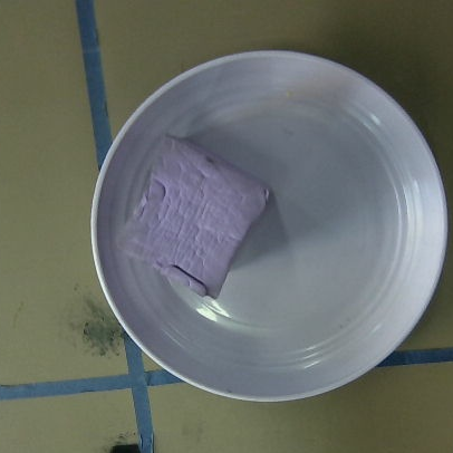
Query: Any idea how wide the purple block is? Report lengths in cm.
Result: 5.6 centimeters.
